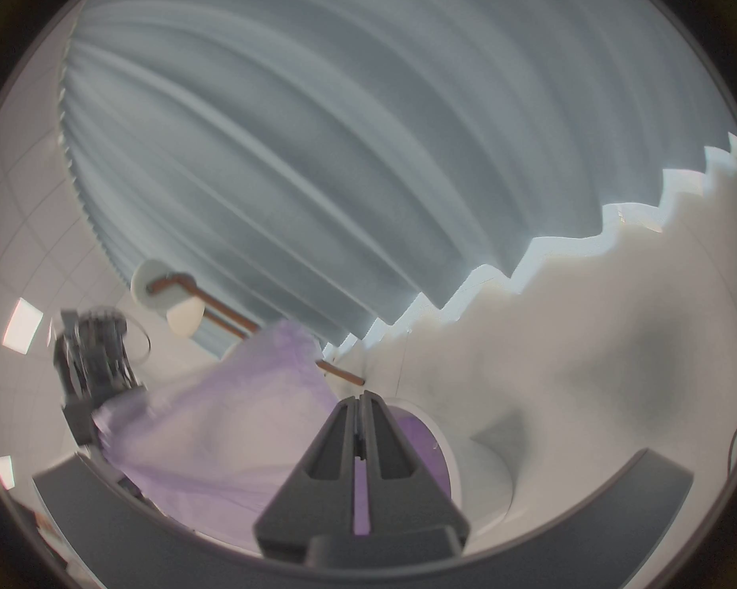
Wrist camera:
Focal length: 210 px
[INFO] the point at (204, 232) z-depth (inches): 24.9
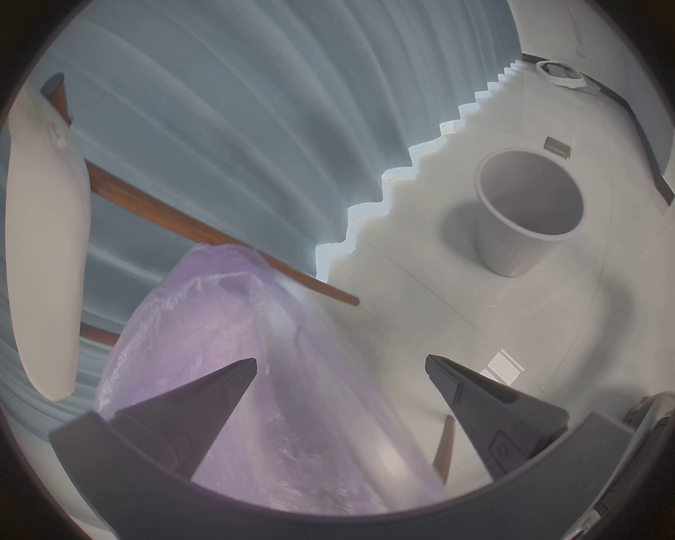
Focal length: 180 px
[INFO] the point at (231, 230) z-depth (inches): 15.0
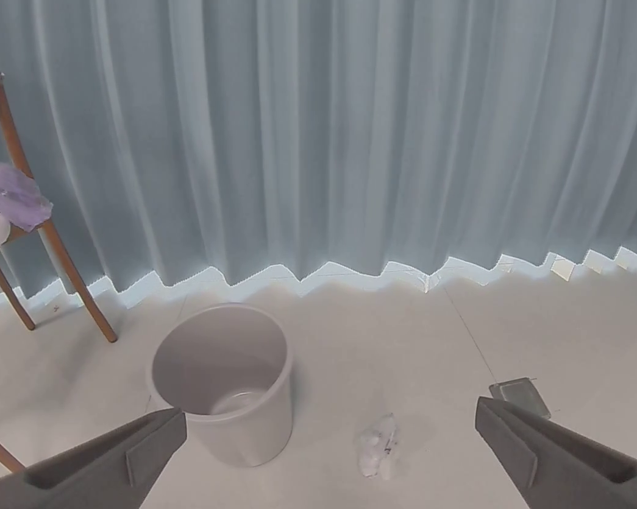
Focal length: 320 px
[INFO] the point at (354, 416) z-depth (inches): 23.3
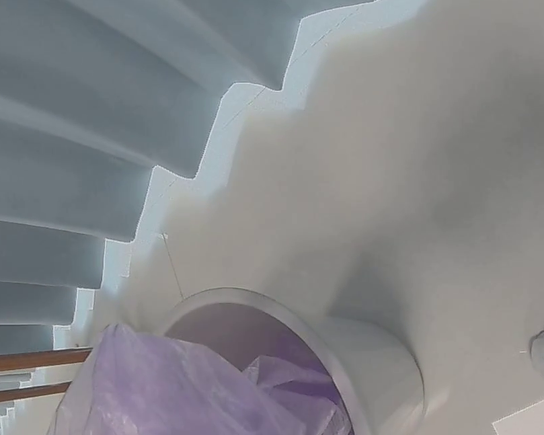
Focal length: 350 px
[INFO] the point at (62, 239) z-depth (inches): 26.2
